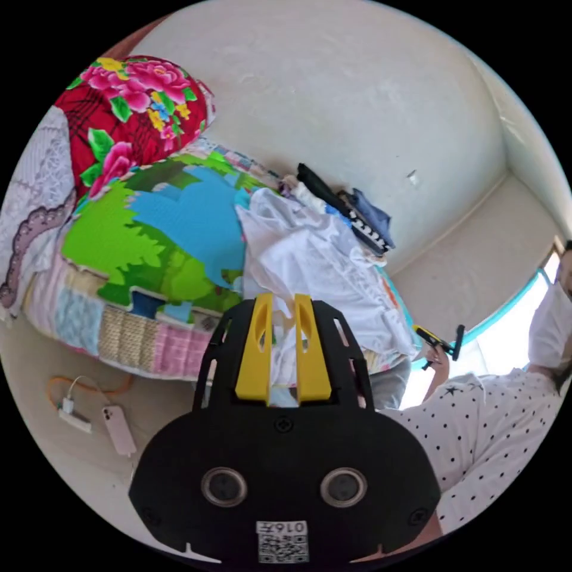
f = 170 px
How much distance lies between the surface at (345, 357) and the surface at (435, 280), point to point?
About 226.5 centimeters

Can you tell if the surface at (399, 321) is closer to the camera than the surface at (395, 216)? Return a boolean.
True

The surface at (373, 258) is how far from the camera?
About 111.6 centimeters

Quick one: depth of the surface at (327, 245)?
About 65.3 centimeters

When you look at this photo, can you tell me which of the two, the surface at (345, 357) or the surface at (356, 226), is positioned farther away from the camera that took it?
The surface at (356, 226)

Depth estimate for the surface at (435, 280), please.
About 154.0 centimeters

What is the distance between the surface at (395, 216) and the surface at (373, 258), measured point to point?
About 61.9 centimeters

